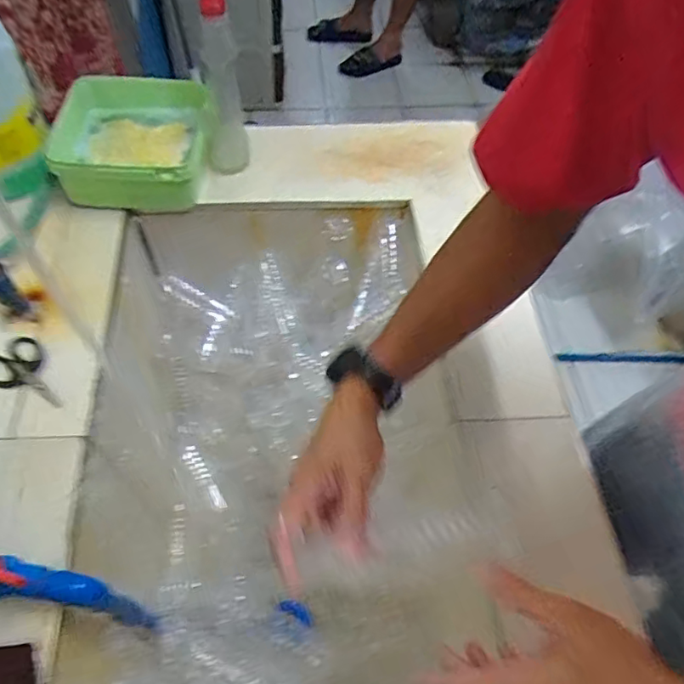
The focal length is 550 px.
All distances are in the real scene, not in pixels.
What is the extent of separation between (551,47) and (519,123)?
56mm

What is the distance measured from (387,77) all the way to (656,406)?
7.358ft

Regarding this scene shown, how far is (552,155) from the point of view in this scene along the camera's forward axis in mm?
386

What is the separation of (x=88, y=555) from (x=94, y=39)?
1164 mm

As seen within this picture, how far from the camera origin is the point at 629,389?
59.47 inches

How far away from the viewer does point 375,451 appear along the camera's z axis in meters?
0.459

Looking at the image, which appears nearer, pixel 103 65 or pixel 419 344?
pixel 419 344

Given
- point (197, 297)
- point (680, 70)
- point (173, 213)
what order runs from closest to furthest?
point (680, 70), point (173, 213), point (197, 297)

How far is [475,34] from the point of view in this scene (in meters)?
2.514

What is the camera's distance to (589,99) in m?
0.344

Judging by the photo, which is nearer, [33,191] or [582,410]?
[33,191]

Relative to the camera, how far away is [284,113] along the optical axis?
2390mm

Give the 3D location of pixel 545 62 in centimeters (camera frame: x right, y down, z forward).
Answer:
(12.0, -16.6, 35.1)

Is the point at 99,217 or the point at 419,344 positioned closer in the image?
the point at 419,344

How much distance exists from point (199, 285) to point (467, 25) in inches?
89.18

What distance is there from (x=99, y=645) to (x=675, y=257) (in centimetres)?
150.3

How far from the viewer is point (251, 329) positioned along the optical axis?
33.22 inches

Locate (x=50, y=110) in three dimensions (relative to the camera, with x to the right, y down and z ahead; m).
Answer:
(-0.542, -0.429, 1.021)

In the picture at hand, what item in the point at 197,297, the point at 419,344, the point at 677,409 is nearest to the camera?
the point at 419,344

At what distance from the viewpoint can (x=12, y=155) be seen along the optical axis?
2.325 ft

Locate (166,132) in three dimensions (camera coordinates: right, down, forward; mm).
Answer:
(-257, -303, 813)

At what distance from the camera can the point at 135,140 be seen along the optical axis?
0.800 metres

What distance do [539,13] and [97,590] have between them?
2.814m
